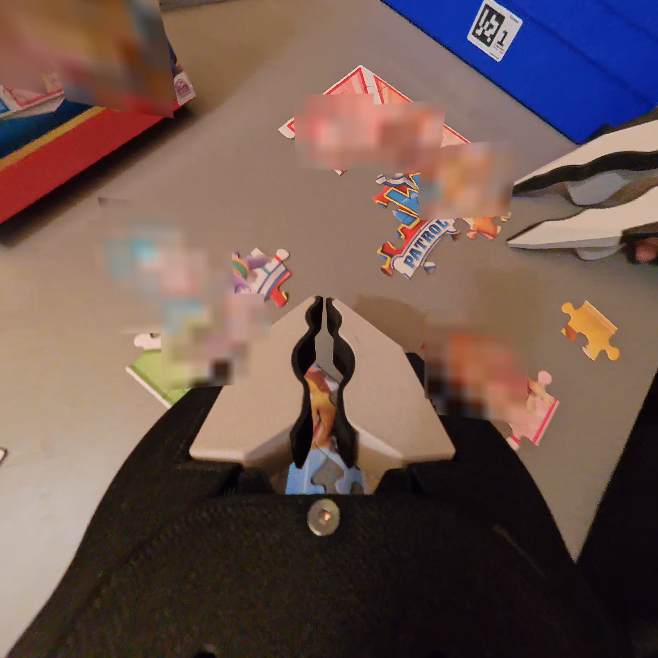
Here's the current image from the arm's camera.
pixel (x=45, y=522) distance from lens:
145mm.
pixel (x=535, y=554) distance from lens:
49mm.
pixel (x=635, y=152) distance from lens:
187mm.
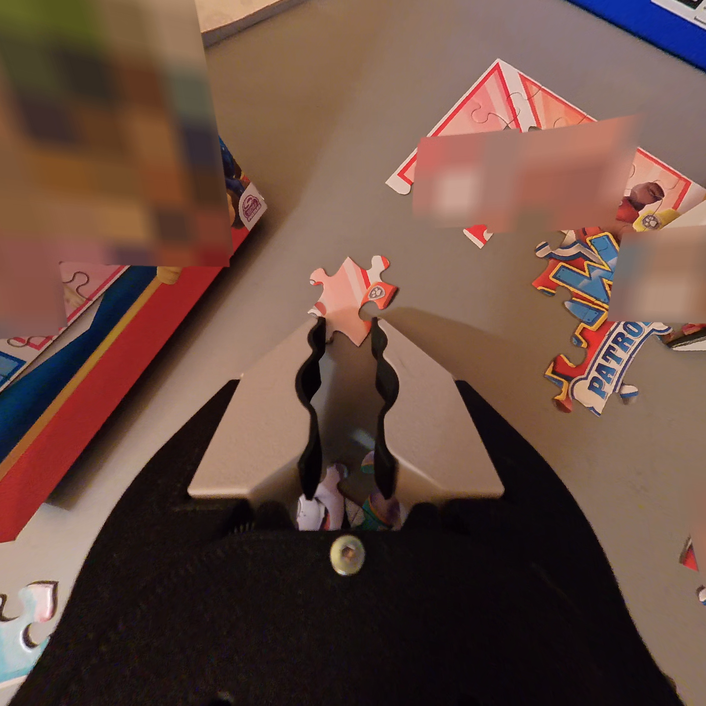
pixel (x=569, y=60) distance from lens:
191mm.
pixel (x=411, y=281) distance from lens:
160mm.
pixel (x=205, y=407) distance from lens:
85mm.
